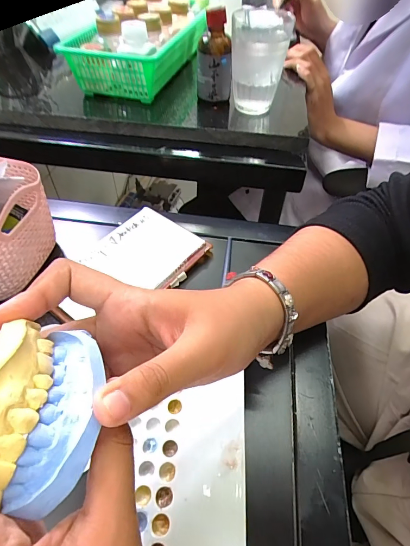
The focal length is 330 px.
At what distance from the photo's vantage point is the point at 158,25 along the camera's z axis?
421 millimetres

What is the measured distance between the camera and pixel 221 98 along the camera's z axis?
424 mm

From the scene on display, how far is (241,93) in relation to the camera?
1.323ft

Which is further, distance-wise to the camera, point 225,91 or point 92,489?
point 225,91

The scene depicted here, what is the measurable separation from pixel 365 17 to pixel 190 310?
2.150ft

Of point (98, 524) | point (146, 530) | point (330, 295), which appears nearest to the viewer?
point (98, 524)

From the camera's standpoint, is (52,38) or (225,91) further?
(52,38)

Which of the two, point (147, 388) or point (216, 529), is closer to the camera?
point (147, 388)

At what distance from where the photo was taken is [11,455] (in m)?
0.113

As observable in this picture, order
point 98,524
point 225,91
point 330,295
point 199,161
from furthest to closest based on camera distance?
point 225,91 > point 199,161 > point 330,295 > point 98,524

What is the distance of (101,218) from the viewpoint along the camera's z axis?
387 millimetres

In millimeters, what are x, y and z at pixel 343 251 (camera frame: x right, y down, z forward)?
(109, -17, 262)

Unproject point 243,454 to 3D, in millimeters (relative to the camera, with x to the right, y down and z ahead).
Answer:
(26, 123, 226)

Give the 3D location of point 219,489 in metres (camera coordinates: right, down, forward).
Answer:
(0.009, 0.139, 0.214)

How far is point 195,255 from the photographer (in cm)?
34.2

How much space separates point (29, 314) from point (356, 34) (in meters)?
0.723

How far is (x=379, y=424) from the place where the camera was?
1.292ft

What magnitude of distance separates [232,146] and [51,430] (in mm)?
357

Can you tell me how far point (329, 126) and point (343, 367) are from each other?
38.0 cm

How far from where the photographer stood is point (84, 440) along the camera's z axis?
0.124 meters

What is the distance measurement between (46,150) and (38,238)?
142mm

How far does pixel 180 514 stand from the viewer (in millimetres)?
205

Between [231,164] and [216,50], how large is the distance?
0.145 metres
